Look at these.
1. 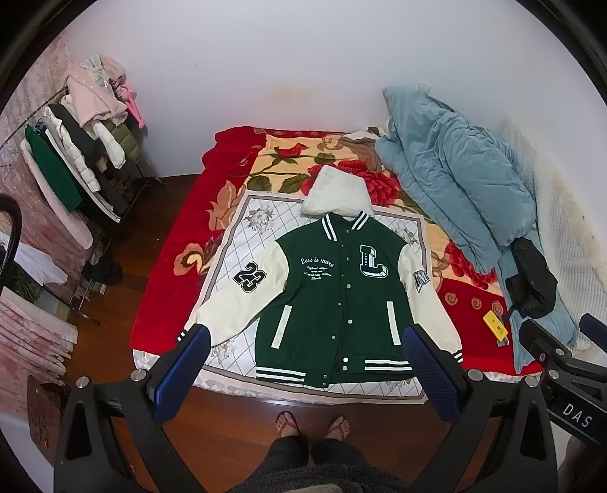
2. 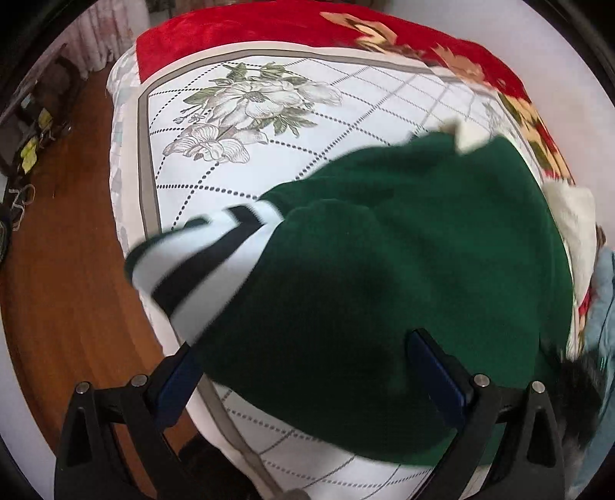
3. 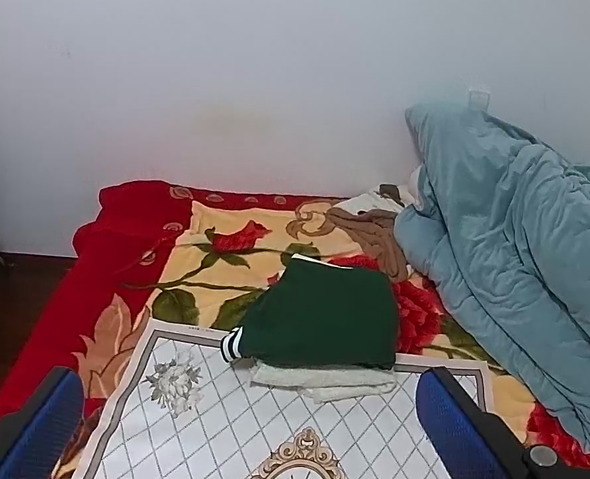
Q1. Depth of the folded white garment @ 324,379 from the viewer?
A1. Looks like 0.743 m.

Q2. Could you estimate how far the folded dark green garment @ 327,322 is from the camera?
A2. The camera is 0.767 m from the folded dark green garment @ 327,322.

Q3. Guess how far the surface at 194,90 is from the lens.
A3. It's 1.176 m away.

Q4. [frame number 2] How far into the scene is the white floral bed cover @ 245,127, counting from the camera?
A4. I'd say 0.173 m.

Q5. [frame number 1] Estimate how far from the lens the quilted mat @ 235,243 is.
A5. The quilted mat @ 235,243 sits about 0.881 m away.

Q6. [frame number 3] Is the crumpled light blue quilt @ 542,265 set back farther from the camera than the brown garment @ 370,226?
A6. no

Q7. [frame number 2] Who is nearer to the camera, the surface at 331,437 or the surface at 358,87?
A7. That's the surface at 331,437.

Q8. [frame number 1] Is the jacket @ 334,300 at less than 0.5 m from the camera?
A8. no

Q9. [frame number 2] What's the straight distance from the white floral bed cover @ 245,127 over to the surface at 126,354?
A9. Roughly 0.713 m in a straight line.

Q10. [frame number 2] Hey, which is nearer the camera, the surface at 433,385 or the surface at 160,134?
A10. Closer: the surface at 433,385

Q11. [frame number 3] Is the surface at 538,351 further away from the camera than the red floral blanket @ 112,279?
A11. no

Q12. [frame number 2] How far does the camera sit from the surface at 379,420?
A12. Maybe 0.098 m.

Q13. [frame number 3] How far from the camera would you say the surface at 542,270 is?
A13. Depth: 0.792 m.

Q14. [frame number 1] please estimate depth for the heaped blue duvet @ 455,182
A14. It's 0.863 m away.

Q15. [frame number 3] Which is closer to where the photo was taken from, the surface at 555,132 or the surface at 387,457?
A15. Closer: the surface at 387,457

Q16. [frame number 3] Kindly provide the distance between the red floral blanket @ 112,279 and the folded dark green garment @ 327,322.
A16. Roughly 0.573 m.

